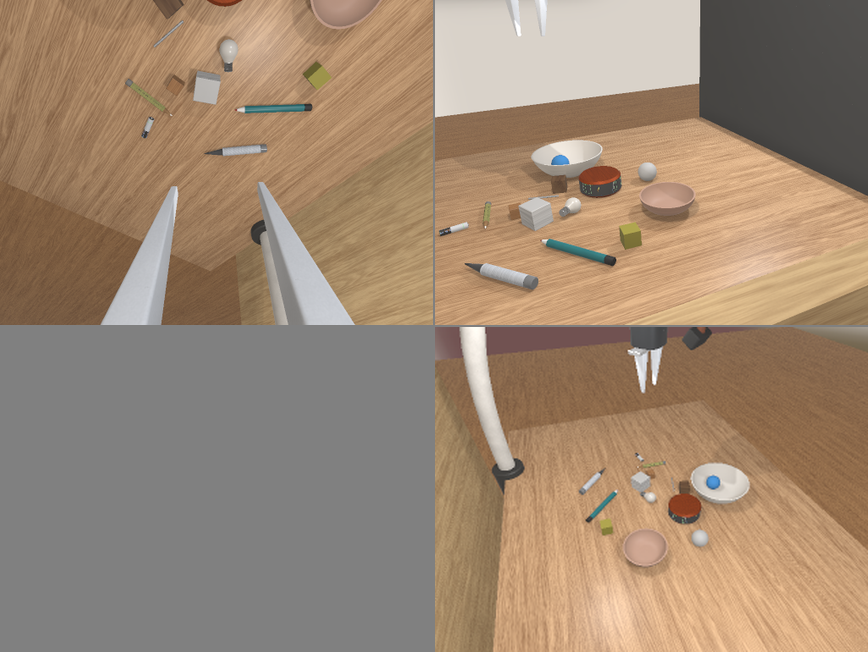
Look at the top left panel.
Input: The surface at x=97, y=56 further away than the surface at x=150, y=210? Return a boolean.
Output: false
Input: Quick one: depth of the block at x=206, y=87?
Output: approx. 36.8 centimeters
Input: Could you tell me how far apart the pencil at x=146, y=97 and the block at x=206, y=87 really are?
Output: approx. 11.1 centimeters
